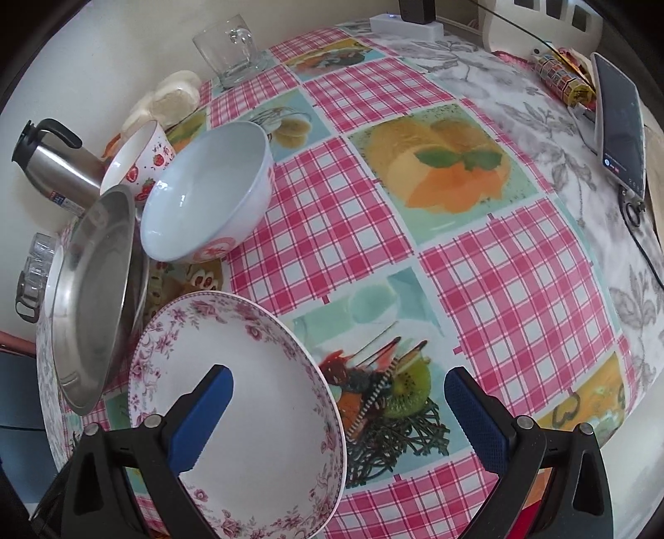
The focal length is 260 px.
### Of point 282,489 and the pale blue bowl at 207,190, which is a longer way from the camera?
The pale blue bowl at 207,190, it's more distant.

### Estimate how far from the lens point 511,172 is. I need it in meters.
0.143 m.

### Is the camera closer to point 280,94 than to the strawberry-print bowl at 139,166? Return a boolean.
False

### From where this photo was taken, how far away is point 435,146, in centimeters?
The depth is 16.3 cm.

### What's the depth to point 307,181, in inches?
Maybe 7.1 in.

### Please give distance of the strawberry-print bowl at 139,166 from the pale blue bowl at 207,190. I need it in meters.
I get 0.114 m.

